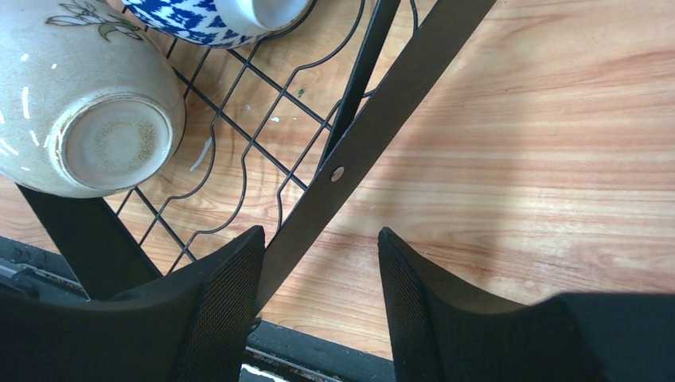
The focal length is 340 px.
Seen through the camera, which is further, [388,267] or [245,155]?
[245,155]

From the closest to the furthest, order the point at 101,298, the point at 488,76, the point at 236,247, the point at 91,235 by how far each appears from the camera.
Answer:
the point at 236,247, the point at 488,76, the point at 101,298, the point at 91,235

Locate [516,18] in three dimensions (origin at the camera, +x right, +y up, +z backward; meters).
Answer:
(0.092, 0.086, -0.172)

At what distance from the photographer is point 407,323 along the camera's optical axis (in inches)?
3.60

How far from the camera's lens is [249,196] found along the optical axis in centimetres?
24.2

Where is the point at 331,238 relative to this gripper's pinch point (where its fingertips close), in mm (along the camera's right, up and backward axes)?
(4, -11, -64)

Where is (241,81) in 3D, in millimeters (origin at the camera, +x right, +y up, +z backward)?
(-67, 78, -247)

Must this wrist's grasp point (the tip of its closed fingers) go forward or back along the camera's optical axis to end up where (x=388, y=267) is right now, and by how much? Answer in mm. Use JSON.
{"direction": "back", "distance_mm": 26}

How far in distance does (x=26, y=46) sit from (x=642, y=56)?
11.36 inches

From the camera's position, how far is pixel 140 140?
0.219 m

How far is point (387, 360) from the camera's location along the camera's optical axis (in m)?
0.200

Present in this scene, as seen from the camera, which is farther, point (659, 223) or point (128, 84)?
point (128, 84)

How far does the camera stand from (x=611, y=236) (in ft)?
0.500

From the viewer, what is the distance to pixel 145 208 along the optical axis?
290 millimetres

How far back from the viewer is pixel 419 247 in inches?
7.47

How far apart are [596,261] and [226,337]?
16.1 centimetres

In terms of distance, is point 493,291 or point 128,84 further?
point 128,84

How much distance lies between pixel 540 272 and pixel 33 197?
0.314 m

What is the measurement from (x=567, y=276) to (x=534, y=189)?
0.043m

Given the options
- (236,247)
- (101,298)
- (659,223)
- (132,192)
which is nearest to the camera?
(236,247)

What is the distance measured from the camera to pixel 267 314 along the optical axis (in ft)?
0.766

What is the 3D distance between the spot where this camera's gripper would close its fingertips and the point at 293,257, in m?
0.038

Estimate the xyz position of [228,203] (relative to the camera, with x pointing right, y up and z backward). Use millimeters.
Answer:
(-78, -11, -250)

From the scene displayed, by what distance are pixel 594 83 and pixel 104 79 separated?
0.808 ft

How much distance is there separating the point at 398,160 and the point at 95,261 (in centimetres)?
20.8

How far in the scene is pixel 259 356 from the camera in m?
0.239

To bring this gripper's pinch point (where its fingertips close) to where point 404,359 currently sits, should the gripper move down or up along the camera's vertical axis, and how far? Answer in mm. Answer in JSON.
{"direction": "down", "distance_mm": 28}
